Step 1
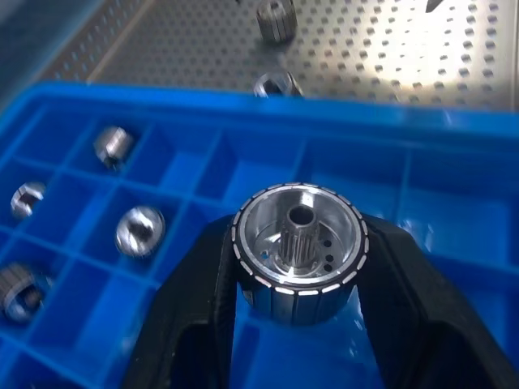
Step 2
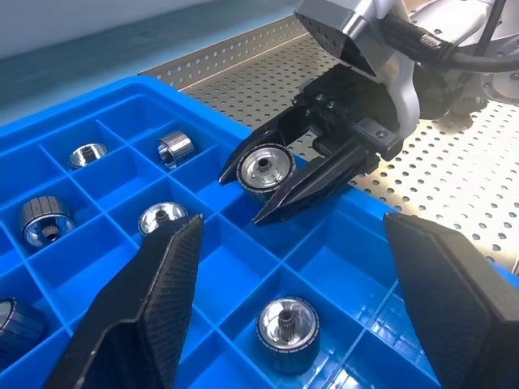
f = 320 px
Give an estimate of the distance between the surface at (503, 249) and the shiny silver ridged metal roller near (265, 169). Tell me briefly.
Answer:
Looks like 19.5 cm.
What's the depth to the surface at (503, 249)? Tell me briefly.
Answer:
Looks like 23.8 cm.
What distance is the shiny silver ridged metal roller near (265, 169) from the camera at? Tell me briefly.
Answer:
Roughly 19.4 cm from the viewpoint.
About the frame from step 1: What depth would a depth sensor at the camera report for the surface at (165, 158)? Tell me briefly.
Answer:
It's 23.7 cm away.
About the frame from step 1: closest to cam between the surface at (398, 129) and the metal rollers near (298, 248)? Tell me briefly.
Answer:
the metal rollers near (298, 248)
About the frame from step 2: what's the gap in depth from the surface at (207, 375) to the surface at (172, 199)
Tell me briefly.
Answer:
8.1 cm, approximately.
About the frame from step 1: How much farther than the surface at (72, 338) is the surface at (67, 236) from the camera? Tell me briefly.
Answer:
About 4.1 cm.
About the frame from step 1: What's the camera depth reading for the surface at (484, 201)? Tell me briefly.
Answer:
It's roughly 16.8 cm from the lens.
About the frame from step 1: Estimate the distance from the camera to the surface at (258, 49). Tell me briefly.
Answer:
Roughly 31.1 cm.
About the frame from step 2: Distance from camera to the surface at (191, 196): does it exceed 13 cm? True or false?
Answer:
true
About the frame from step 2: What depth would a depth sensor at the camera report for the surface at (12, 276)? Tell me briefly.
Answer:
Depth: 18.8 cm.
